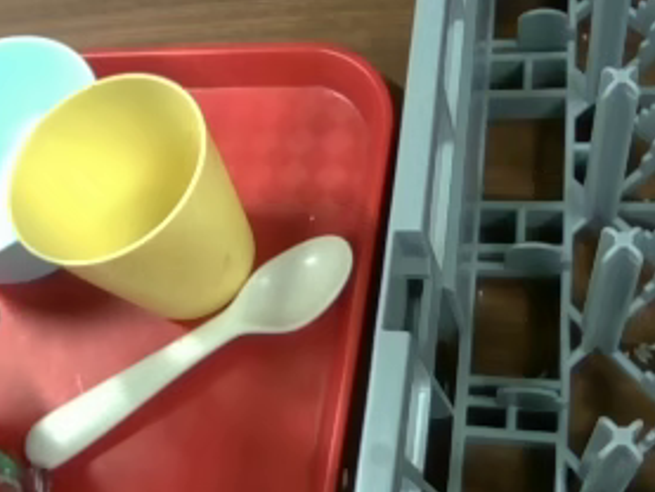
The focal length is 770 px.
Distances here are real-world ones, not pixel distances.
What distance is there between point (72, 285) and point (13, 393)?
55 mm

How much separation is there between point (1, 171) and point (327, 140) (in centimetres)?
17.1

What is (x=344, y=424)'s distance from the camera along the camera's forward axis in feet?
0.92

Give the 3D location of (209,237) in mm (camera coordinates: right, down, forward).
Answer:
(-43, -3, 280)

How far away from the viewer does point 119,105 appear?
0.942 ft

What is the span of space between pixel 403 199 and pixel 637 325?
12.1cm

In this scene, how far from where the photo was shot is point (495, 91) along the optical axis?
335mm

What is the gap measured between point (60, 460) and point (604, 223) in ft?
0.77

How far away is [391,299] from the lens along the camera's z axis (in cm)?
21.0

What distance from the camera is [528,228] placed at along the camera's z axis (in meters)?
0.30

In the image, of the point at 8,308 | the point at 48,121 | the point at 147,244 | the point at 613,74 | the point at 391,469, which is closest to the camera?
the point at 391,469

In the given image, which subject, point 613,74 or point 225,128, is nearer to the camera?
point 613,74

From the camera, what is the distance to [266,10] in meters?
0.40

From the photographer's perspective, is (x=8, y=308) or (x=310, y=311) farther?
(x=8, y=308)

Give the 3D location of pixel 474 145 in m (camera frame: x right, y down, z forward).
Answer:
(0.057, -0.039, 0.303)

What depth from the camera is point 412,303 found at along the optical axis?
22.4 centimetres

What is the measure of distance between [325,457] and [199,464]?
0.05 metres

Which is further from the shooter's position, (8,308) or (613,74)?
(8,308)

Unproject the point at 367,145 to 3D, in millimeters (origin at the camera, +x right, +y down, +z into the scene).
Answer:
(18, -44, 346)

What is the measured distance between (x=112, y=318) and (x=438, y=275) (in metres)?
0.17

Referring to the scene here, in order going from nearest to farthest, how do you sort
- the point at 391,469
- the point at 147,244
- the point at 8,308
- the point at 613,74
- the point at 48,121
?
the point at 391,469
the point at 613,74
the point at 147,244
the point at 48,121
the point at 8,308

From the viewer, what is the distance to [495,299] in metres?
0.30

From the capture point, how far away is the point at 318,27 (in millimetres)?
388
